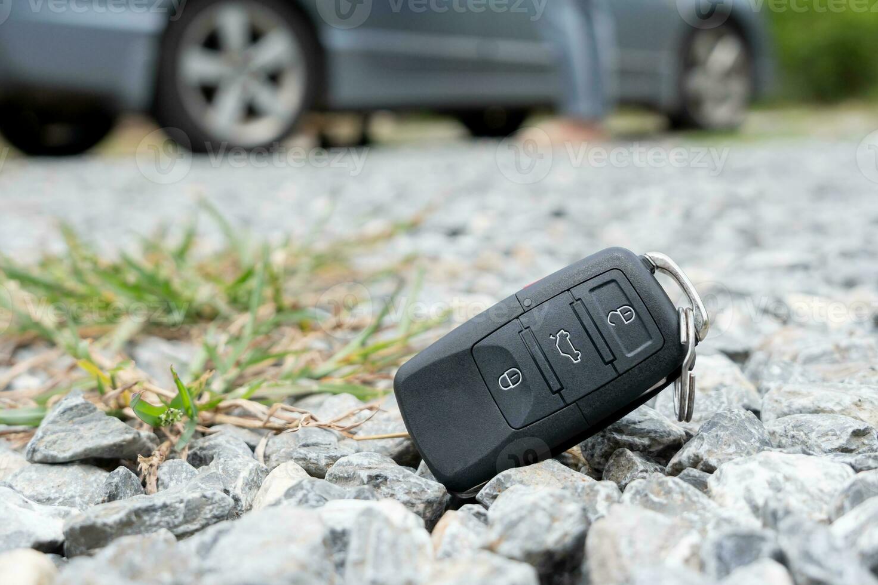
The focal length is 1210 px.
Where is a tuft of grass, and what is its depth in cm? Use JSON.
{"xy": [197, 308], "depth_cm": 44.4}
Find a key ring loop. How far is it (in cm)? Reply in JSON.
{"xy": [685, 287], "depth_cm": 28.8}
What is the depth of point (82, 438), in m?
0.318
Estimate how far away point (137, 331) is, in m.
0.438
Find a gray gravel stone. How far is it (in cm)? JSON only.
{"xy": [145, 517], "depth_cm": 27.2}
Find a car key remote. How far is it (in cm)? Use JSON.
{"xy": [550, 368], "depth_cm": 28.8}
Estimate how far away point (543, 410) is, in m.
0.286
